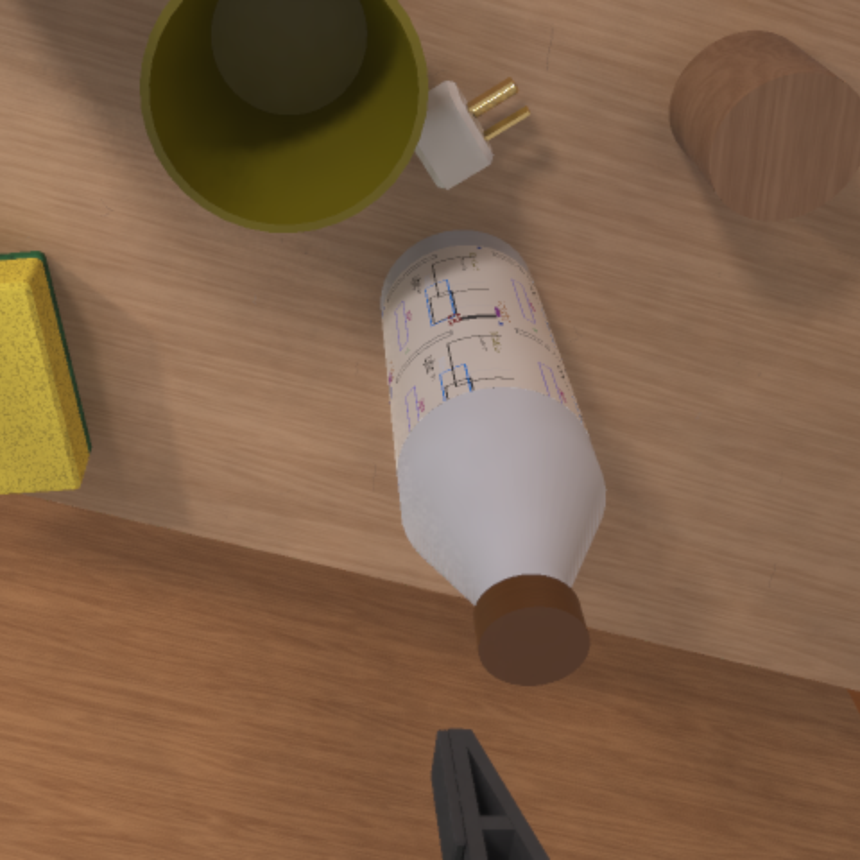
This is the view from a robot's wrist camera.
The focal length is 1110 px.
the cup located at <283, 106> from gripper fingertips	0.323 m
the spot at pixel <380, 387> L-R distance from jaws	right: 0.060 m
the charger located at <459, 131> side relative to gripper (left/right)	right
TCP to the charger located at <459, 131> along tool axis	0.291 m
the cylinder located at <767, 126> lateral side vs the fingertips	right
